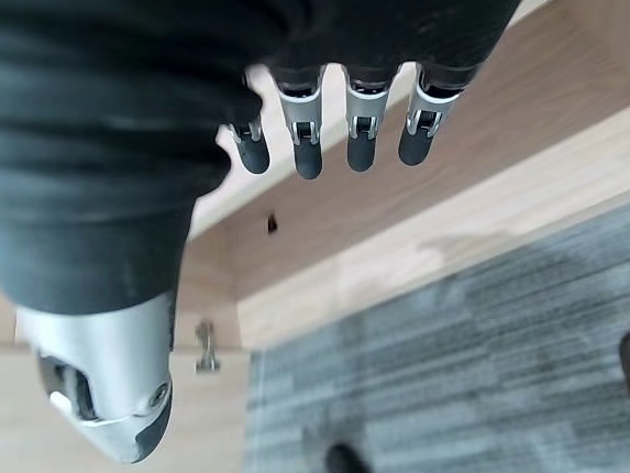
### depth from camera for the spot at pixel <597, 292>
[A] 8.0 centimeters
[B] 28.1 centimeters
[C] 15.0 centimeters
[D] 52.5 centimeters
[D] 52.5 centimeters

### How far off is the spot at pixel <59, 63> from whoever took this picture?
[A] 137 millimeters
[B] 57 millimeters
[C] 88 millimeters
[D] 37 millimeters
[D] 37 millimeters

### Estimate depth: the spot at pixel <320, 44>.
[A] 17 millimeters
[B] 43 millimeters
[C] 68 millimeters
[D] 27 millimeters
[C] 68 millimeters

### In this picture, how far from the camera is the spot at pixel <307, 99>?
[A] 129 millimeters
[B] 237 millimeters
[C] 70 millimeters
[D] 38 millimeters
[A] 129 millimeters

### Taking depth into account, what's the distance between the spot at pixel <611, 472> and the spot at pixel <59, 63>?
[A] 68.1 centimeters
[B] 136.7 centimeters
[A] 68.1 centimeters

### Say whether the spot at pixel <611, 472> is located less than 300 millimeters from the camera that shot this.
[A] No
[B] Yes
[A] No

